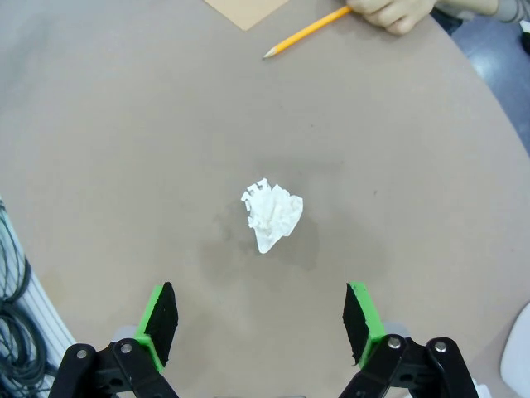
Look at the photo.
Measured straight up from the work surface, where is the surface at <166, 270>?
Its height is 0 mm.
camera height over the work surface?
The camera is at 285 mm.
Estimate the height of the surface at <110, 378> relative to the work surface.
It's 207 mm up.
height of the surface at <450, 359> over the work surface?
Its height is 208 mm.
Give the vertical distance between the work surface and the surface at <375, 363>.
Its height is 205 mm.
